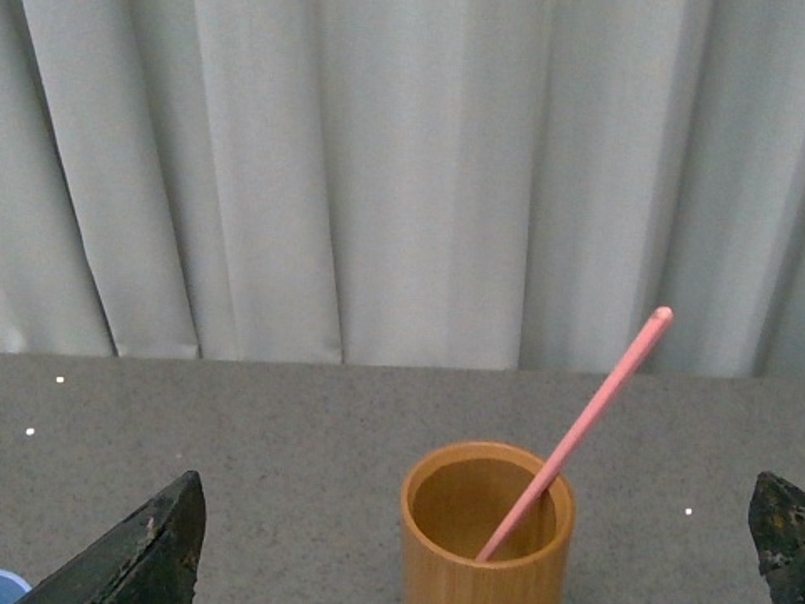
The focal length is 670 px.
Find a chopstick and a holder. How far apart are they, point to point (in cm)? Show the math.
Chopstick: at (587, 424), depth: about 30.2 cm
Holder: at (488, 598), depth: about 28.4 cm
Difference in the image plane: about 8.6 cm
Depth difference = 30.2 - 28.4 = 1.8 cm
Distance = sqrt(difference in the image plane^2 + depth difference^2) = sqrt(8.6^2 + 1.8^2) = 8.8 cm
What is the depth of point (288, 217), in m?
0.556
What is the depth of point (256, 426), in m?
0.553
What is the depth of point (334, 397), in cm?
58.7
